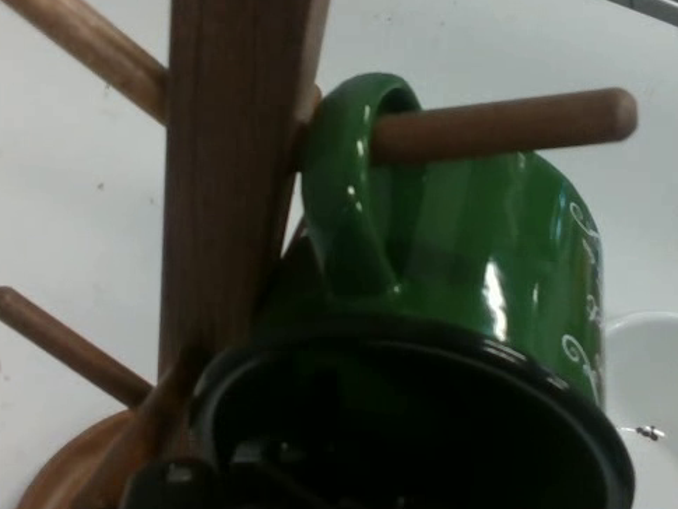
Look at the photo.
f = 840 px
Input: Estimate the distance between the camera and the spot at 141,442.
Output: Depth: 0.176m.
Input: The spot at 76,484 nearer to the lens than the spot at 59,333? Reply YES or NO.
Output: NO
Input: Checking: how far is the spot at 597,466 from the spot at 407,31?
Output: Around 0.538m.
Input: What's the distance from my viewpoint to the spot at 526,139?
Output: It's about 0.142m away.
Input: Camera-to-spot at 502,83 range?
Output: Somewhere near 0.634m.
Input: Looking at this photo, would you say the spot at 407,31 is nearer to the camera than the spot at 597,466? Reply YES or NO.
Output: NO
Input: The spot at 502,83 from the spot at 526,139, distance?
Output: Straight line: 0.513m.
